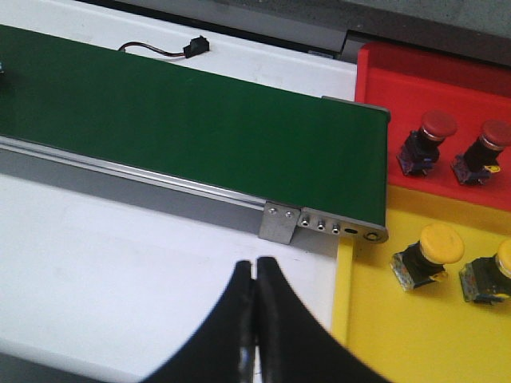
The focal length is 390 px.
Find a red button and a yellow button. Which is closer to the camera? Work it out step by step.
Red button: pixel (496, 131), depth ~ 41.7 cm
Yellow button: pixel (442, 246), depth ~ 33.5 cm
Comparison: 33.5 < 41.7
Closer: yellow button
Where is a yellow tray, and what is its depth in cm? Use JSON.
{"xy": [421, 335], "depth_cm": 36.3}
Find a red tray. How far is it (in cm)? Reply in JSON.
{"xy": [410, 81], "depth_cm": 57.6}
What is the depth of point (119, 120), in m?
0.391
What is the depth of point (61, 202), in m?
0.412
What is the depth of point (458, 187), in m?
0.466
